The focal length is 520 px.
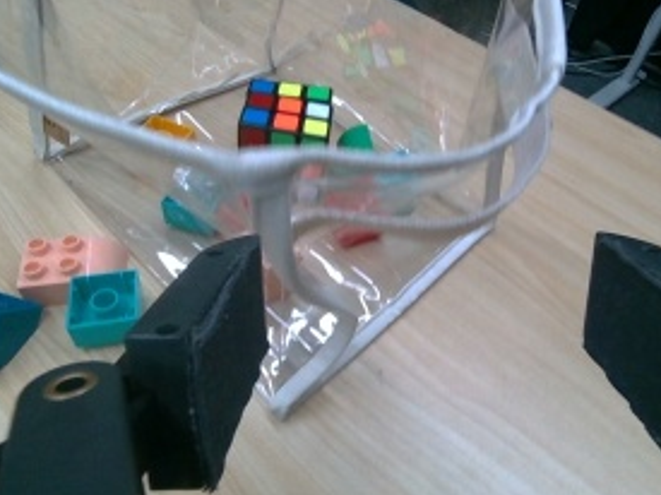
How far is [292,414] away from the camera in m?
0.263

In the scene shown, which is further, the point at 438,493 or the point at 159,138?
the point at 438,493

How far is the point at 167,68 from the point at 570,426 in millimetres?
398

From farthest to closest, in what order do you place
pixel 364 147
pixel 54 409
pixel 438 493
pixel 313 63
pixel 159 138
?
pixel 313 63 > pixel 364 147 > pixel 438 493 > pixel 159 138 > pixel 54 409

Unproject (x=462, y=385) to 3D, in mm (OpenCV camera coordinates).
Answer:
(72, 75, 281)

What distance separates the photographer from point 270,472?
24.5 cm

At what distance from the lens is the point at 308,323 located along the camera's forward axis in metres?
0.298

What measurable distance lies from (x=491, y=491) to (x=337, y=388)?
0.090 m

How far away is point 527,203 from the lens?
0.382 m

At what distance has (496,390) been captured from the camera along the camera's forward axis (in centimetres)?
28.0

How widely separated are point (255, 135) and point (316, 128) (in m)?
0.037

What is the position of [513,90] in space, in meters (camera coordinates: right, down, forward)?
(0.077, -0.067, 0.212)

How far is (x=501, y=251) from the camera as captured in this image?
0.348m

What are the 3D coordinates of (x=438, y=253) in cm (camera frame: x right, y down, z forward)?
(7.2, 0.4, 34.0)

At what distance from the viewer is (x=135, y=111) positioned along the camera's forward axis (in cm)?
40.3

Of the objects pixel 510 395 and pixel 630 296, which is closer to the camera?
pixel 630 296

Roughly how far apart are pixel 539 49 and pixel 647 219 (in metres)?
0.280

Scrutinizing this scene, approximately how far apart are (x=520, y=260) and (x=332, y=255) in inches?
5.01

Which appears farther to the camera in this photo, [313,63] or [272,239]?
[313,63]

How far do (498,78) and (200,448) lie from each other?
8.20 inches

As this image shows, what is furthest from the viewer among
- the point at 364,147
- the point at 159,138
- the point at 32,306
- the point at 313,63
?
the point at 313,63

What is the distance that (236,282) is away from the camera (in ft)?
0.276

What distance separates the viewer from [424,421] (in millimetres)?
266
